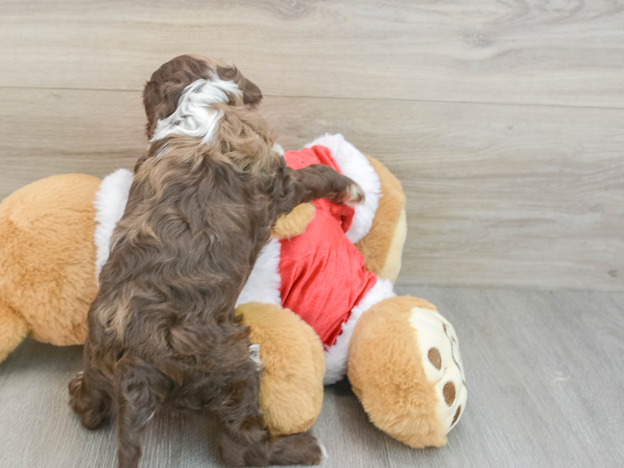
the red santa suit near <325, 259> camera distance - 0.63 m
